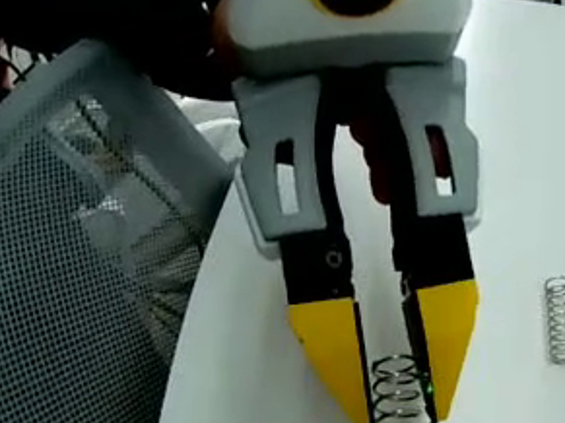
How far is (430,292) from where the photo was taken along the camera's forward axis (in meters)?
0.118

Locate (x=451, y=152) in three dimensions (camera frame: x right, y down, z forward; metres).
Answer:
(0.055, -0.021, 0.129)

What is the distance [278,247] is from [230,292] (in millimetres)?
132

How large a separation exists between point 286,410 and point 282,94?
0.150 metres

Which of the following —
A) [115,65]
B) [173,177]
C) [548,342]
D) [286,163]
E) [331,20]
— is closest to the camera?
[331,20]

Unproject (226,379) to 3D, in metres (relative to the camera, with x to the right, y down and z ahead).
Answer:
(-0.035, 0.090, 0.214)

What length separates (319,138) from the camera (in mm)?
141

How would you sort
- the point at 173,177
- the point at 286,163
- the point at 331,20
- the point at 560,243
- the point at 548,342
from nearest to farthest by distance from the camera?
the point at 331,20, the point at 286,163, the point at 548,342, the point at 560,243, the point at 173,177

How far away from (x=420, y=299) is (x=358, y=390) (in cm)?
3.5

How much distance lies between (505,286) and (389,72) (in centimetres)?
15.0

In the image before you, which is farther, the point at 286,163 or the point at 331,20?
the point at 286,163

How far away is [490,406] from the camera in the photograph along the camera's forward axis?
165 mm

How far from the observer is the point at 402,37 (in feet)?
0.406

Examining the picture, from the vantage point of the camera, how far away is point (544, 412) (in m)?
0.153

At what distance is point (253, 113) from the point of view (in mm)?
144

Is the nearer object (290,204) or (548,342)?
(290,204)

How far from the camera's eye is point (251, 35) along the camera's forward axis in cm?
12.3

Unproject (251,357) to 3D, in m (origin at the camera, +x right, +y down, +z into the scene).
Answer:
(-0.020, 0.080, 0.220)

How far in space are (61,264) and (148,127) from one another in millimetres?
121

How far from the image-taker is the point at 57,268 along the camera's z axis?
0.704ft

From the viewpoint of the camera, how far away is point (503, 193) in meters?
0.265

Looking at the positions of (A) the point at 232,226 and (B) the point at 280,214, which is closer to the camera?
(B) the point at 280,214
